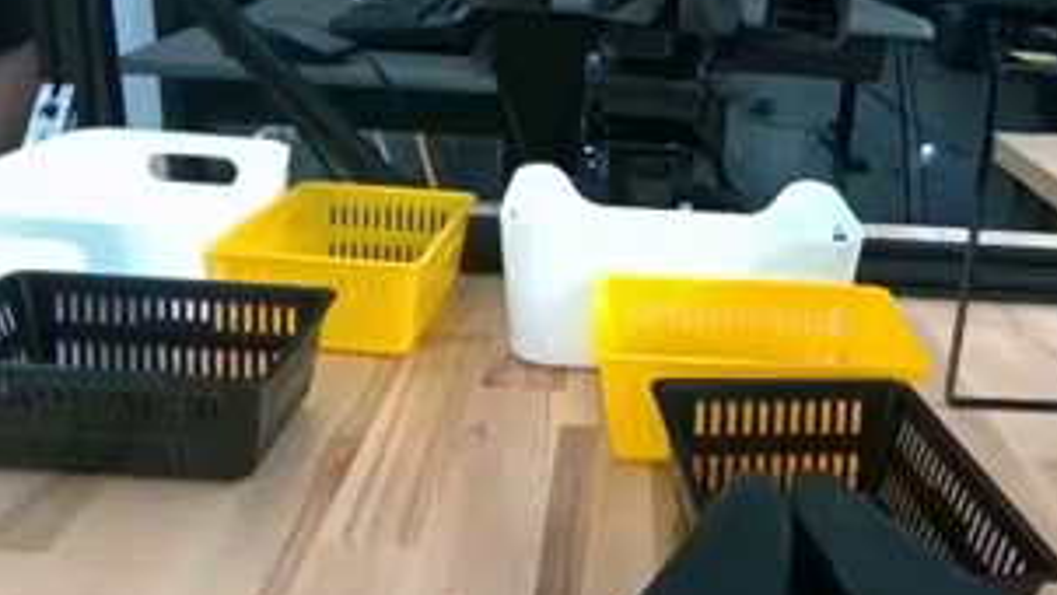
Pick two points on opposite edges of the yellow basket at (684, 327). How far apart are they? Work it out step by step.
Physical size: about 15.9 cm
Opposite edges: (600, 369), (925, 369)
Apparent size = 925 - 600 = 325 px
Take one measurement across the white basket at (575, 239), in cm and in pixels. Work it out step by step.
Physical size: about 18.8 cm
Opposite edges: (505, 266), (855, 266)
Apparent size = 855 - 505 = 350 px
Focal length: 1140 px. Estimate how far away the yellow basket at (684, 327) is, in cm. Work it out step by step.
Distance = focal length * physical size / apparent size = 1140 * 15.9 / 325 = 55.8 cm
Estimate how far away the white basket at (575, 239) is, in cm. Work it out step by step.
Distance = focal length * physical size / apparent size = 1140 * 18.8 / 350 = 61.2 cm
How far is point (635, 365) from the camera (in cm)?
50.4
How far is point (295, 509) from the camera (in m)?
0.463
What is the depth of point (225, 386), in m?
0.456
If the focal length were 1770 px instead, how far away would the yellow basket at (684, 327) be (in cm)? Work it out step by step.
Distance = focal length * physical size / apparent size = 1770 * 15.9 / 325 = 86.6 cm
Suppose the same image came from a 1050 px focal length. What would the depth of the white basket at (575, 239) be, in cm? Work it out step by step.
Distance = focal length * physical size / apparent size = 1050 * 18.8 / 350 = 56.4 cm
